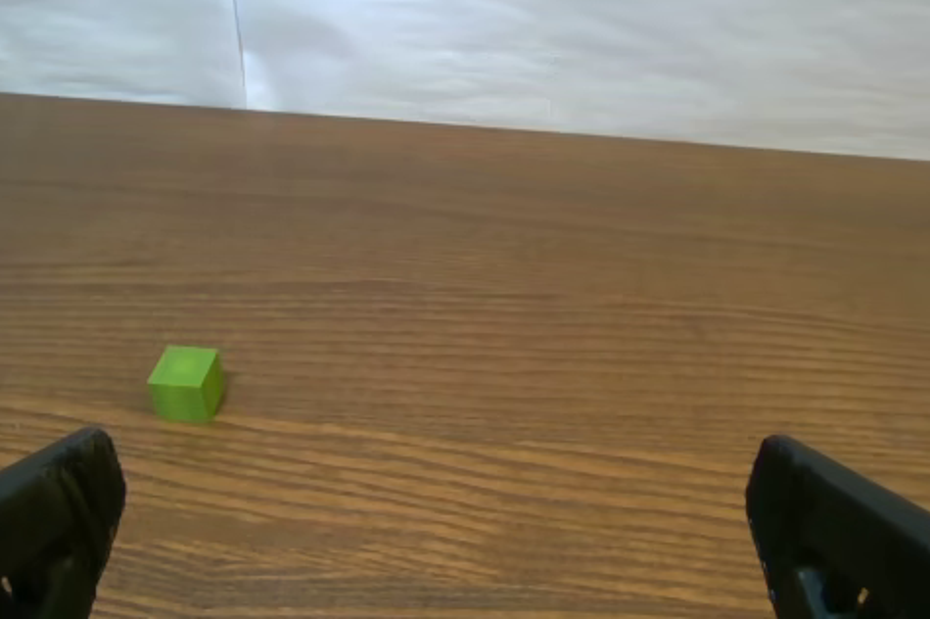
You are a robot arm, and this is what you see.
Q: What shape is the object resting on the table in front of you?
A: A cube
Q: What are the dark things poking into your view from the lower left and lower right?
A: Gripper fingers
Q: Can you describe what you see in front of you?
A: I see a brown wooden surface with visible grain and a small green cube sitting on its left side. Two dark gripper fingers reach in from the lower left and lower right corners. Behind the surface is a plain whitish backdrop.
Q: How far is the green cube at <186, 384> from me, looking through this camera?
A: about 310mm
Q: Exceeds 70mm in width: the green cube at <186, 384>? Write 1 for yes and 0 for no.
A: 0
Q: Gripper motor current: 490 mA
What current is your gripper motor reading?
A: 490 mA
